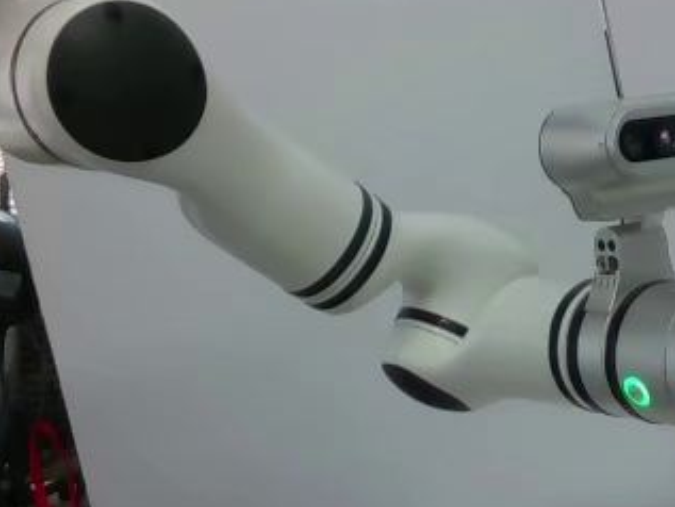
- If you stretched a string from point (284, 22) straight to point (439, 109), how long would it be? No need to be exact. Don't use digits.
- Eleven centimetres
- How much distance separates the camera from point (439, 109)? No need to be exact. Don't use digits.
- Eighty-three centimetres
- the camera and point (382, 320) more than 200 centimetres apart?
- No
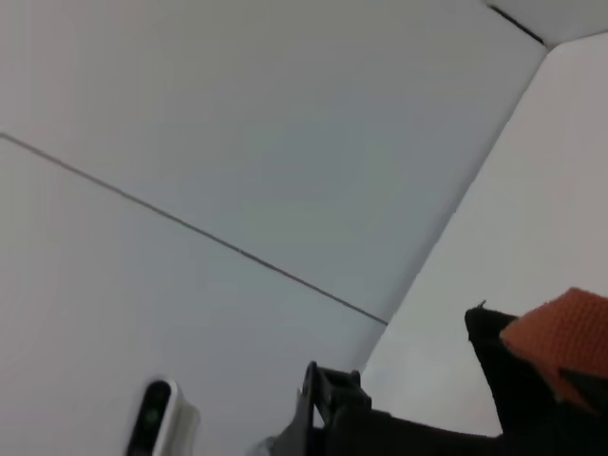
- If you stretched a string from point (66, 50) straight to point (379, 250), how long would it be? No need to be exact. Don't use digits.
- Forty-three centimetres
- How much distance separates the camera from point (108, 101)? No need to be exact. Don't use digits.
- Sixty-four centimetres
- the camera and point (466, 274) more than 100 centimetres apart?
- No
